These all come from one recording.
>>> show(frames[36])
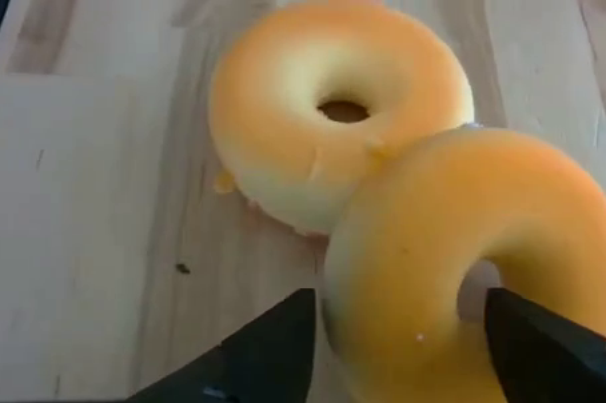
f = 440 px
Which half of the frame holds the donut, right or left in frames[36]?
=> Right
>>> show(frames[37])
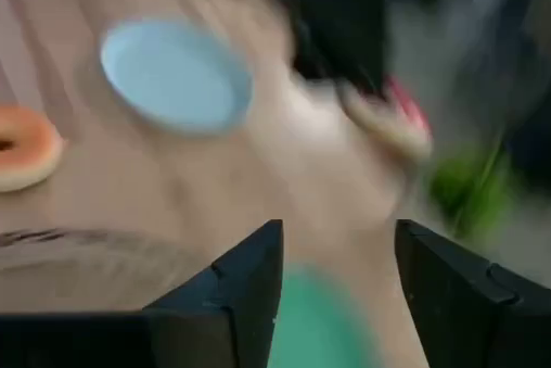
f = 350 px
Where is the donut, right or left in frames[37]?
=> Left
